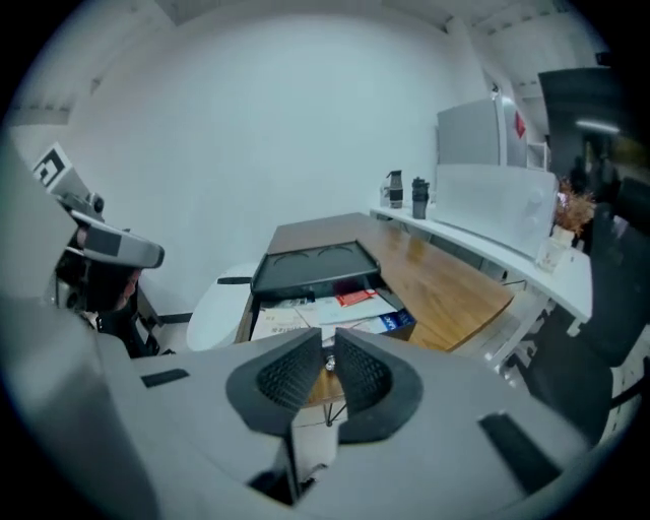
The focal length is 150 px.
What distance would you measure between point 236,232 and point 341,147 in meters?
0.91

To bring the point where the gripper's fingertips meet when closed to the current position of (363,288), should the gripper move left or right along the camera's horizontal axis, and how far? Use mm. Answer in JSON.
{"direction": "right", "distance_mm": 77}

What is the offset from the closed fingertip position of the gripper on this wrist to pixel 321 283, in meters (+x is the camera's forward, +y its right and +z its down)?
(0.166, -0.002, -0.003)

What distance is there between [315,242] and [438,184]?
1.942 ft

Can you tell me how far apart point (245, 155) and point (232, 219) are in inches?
16.73

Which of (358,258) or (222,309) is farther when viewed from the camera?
(222,309)

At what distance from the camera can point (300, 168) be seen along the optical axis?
0.89 m

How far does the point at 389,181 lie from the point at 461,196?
55.4 cm

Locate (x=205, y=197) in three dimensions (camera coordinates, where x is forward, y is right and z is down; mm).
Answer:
(831, -805, -390)

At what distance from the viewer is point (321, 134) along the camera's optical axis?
2.682 feet

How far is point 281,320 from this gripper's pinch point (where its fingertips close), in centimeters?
15.6

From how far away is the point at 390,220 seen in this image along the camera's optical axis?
2.890ft

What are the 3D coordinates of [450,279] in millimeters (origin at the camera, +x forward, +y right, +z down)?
(311, 299, 57)

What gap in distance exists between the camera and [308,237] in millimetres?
724

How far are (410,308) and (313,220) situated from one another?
2.796ft

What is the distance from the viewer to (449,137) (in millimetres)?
745

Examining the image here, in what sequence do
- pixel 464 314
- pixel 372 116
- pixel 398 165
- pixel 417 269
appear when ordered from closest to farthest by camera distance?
pixel 464 314, pixel 417 269, pixel 372 116, pixel 398 165

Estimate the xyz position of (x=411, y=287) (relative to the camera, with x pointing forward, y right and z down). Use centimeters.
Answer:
(31.5, 19.0, 7.1)

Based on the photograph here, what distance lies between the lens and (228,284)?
0.86 metres

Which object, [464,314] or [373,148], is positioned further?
[373,148]

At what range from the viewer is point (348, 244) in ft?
1.29

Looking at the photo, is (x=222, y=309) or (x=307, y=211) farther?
(x=307, y=211)

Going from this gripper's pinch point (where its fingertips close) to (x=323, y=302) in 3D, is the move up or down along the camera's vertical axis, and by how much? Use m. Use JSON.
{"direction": "down", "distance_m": 0.031}

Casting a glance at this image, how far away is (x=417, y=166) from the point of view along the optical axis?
0.99 meters

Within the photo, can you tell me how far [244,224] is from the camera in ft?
3.16

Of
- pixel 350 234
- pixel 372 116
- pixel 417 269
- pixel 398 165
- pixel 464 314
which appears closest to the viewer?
pixel 464 314

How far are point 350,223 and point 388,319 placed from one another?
0.67 m
